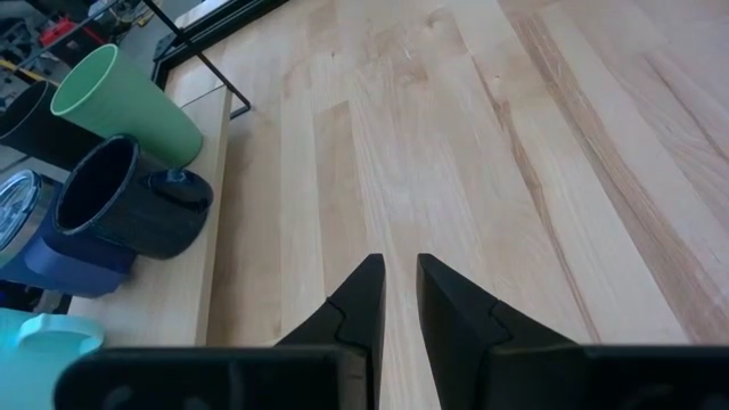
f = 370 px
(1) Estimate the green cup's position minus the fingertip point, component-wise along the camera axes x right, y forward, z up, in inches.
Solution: (-9.6, 8.8, 4.6)
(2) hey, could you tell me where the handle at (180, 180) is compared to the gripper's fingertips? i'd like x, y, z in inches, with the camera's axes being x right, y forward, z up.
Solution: (-6.6, 7.9, 1.7)
